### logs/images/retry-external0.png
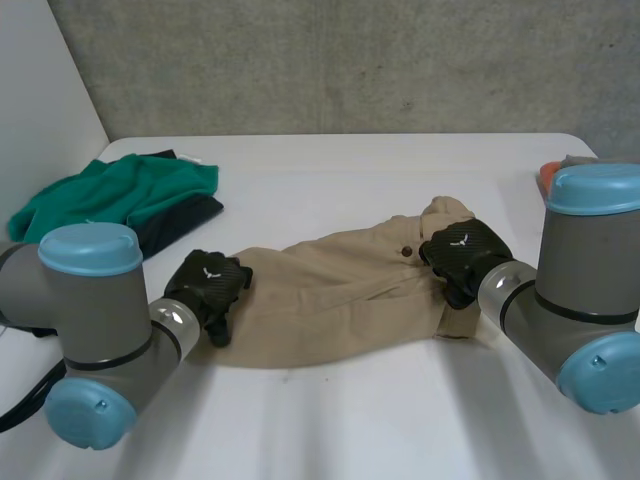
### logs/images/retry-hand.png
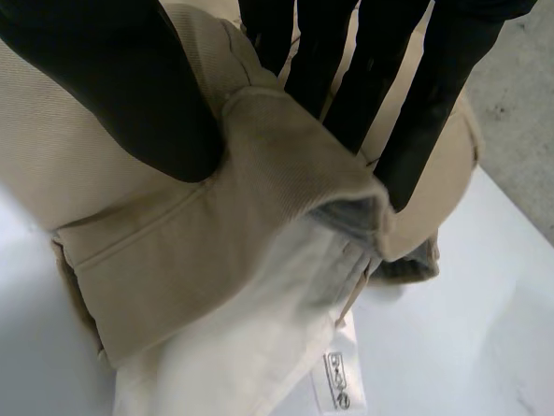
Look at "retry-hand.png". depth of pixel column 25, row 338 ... 15.0cm
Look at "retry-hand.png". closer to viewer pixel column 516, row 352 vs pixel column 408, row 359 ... pixel column 408, row 359
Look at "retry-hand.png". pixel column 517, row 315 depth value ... 35.8cm
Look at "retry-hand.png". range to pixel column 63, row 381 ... 14.9cm
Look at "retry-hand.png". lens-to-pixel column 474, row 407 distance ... 25.4cm
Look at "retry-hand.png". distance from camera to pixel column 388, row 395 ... 22.0cm
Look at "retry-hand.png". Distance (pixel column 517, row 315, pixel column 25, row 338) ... 39.9cm
